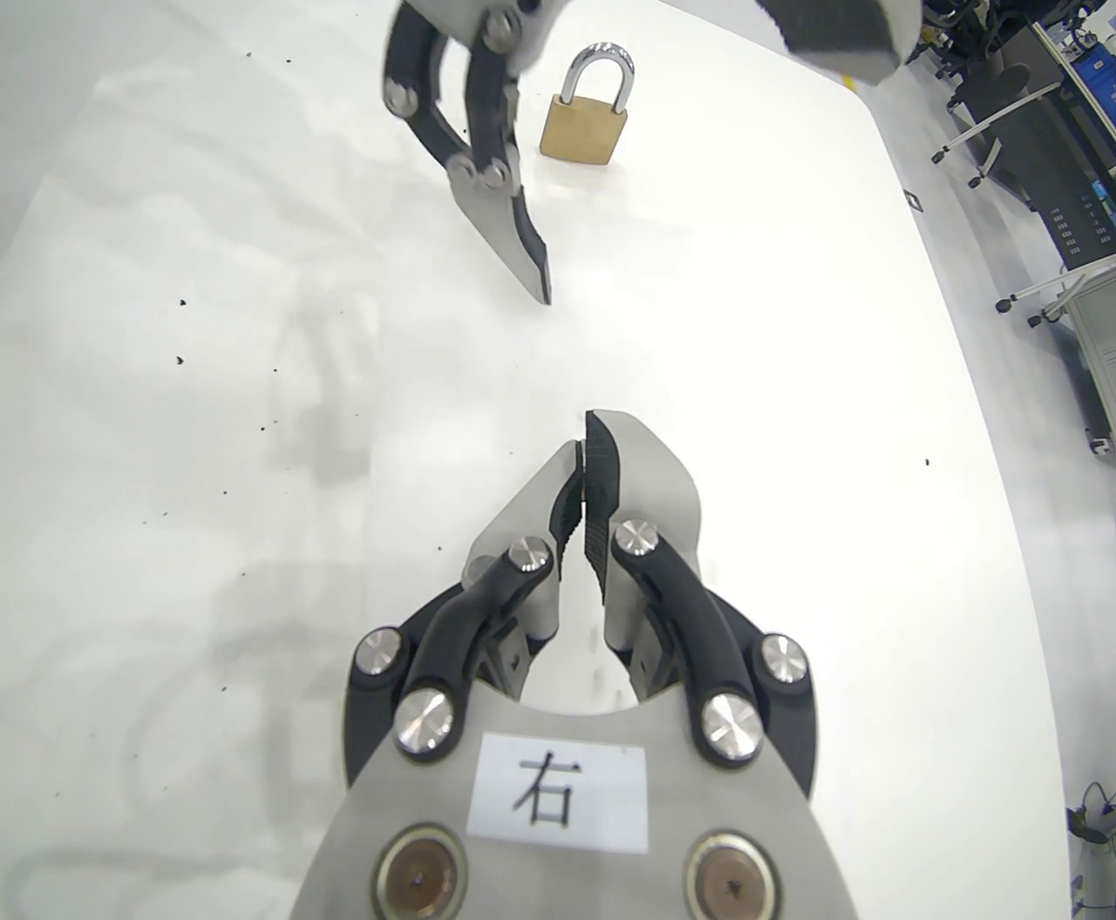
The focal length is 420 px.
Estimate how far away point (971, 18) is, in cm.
252.3
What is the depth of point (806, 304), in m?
0.283
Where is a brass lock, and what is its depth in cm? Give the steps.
Position in the image: (588, 126)
Edges: (557, 94), (626, 112)
Apparent span = √((626 - 557)² + (112 - 94)²) = 71 px
True span ≈ 4.1 cm
Depth = focal length · true span / apparent span = 420 · 4.1 / 71 = 24.3 cm
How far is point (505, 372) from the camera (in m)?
0.200
